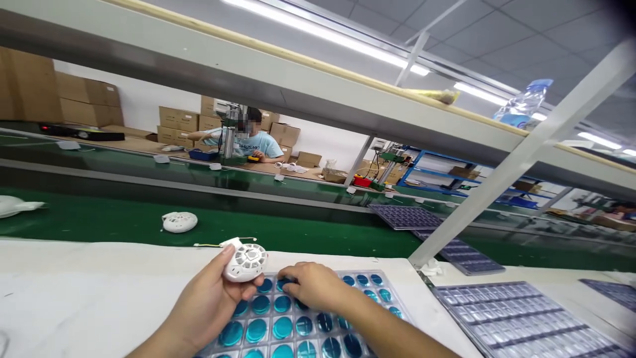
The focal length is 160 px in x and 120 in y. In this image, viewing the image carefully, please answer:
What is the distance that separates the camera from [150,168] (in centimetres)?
80.4

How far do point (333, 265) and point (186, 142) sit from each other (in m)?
3.174

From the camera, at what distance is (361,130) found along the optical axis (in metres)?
0.863

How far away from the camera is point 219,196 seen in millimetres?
1055

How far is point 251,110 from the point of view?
0.935 m

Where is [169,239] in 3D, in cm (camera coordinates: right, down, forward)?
(-37.9, 20.5, 40.0)

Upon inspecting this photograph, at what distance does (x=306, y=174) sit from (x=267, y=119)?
5.202ft

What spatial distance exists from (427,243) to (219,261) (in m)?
0.496

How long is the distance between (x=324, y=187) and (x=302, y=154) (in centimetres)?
194.8

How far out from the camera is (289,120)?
279.8cm

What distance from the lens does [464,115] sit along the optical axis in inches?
10.50

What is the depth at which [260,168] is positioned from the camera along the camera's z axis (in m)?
1.028

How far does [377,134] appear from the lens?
2.951 ft

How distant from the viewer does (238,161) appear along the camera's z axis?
1.000 m

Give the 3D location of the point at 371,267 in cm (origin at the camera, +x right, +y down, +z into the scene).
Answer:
(14.2, 30.8, 41.1)

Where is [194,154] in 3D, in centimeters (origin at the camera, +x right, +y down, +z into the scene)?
(-75.2, -19.8, 95.7)
